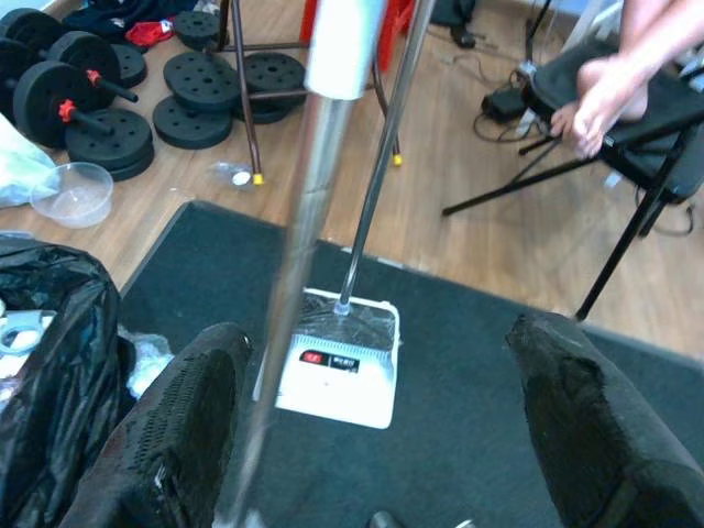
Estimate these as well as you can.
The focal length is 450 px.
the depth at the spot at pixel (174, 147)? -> 115.8 centimetres
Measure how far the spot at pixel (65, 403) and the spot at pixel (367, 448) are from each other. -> 49.1 centimetres
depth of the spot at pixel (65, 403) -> 63.7 centimetres
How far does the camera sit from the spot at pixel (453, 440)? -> 84.9 centimetres
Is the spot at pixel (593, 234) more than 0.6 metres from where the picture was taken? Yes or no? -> yes
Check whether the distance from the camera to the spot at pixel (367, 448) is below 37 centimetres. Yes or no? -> no
